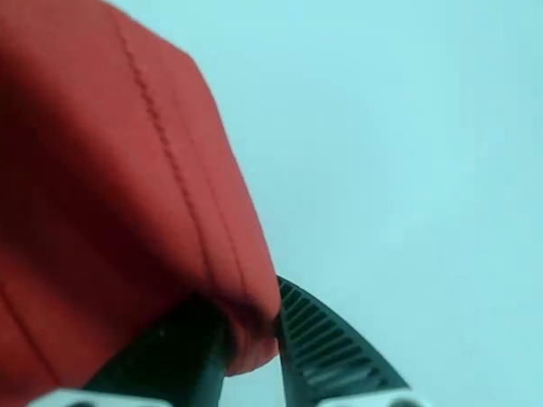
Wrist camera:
what is distance of the spot at pixel [459, 81] to the camera
Don't use digits.
forty-one centimetres
What is the distance between the camera and the spot at pixel [436, 369]? Don't use digits.
forty-two centimetres
what's the real distance the spot at pixel [227, 31] to the spot at pixel [436, 369]
Don't use digits.
forty centimetres
Quick one: depth of the spot at pixel [334, 83]? Don't use digits.
forty centimetres
